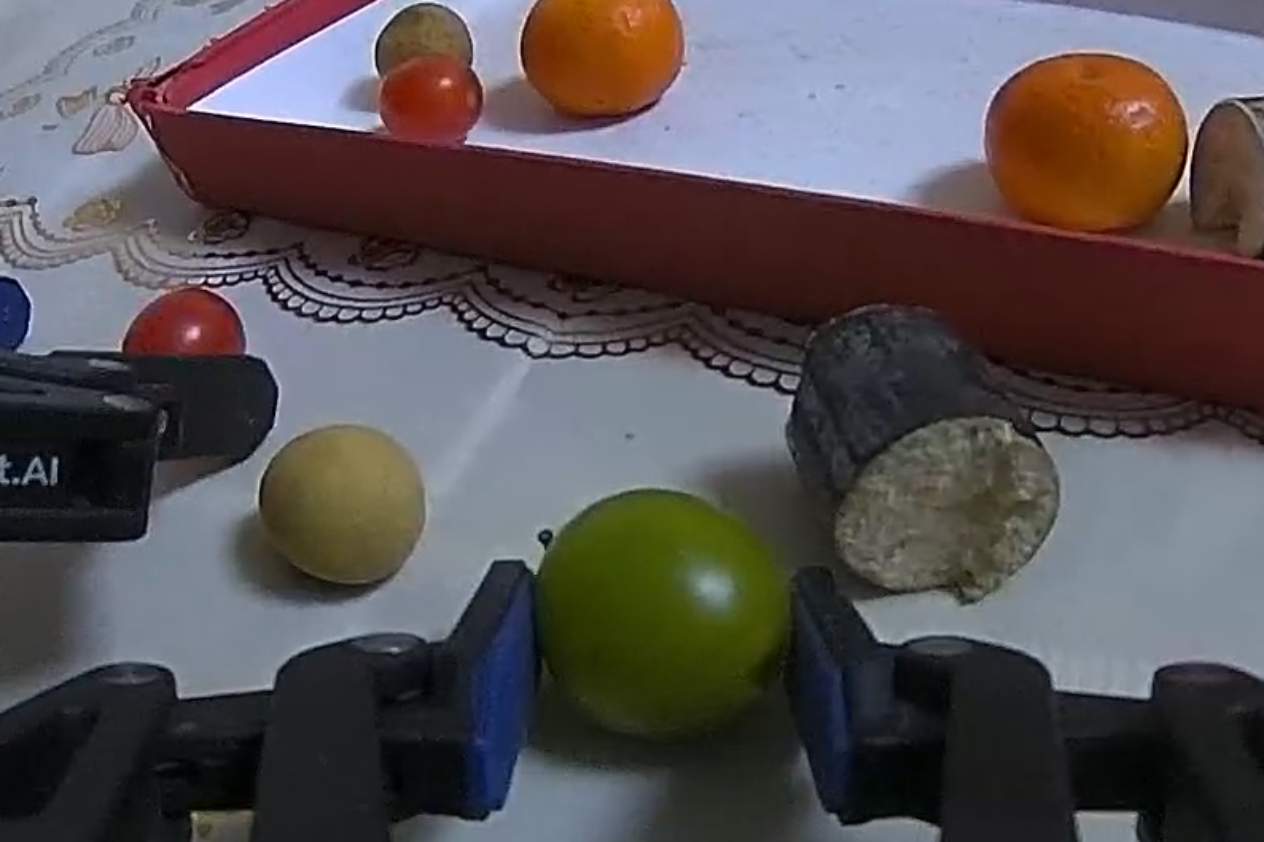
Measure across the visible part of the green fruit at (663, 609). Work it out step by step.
Real span ≈ 2.9 cm
Opposite edges: (663, 491), (663, 737)
Span in the image = 737 − 491 = 246 px
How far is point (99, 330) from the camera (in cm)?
25.7
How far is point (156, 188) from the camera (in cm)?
31.7
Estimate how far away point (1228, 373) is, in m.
0.19
